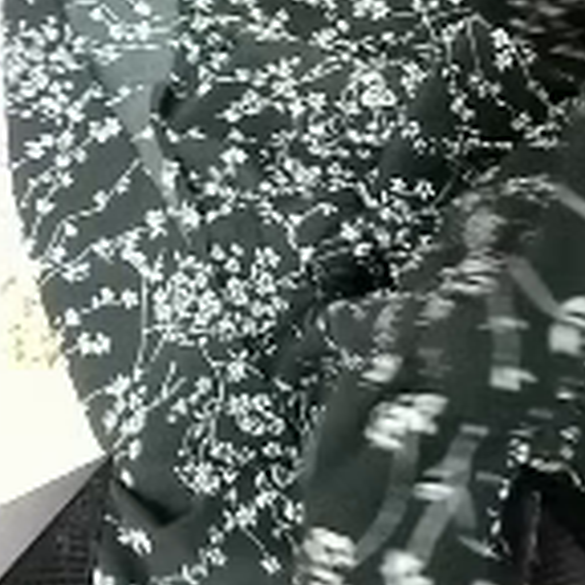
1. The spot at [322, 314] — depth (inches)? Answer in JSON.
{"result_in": 16.0}
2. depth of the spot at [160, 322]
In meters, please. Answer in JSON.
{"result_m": 0.411}
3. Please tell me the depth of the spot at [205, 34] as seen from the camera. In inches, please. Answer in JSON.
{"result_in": 18.2}
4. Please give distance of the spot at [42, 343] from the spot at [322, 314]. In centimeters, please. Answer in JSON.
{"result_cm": 13.5}
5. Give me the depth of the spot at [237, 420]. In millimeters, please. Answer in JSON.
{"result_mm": 391}
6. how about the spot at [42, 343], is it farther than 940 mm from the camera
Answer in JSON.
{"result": false}
